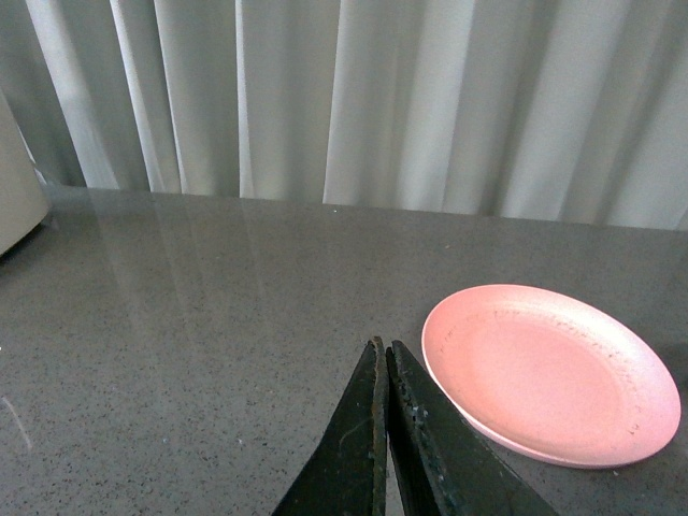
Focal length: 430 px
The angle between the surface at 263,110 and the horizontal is 81 degrees.
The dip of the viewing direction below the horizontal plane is 30 degrees.
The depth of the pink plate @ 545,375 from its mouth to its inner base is 2 centimeters.
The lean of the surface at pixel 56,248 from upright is 90 degrees.
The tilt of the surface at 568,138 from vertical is 4 degrees.
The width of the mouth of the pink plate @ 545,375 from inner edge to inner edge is 21 centimeters.
